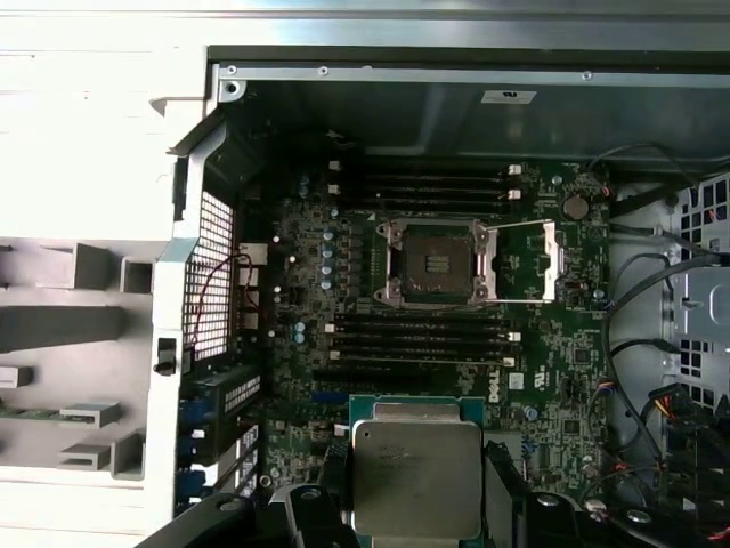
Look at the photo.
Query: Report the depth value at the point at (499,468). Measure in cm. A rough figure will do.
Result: 13 centimetres.
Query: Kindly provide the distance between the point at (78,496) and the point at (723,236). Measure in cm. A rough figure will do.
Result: 58 centimetres.
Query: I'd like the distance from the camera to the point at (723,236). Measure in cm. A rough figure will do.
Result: 33 centimetres.
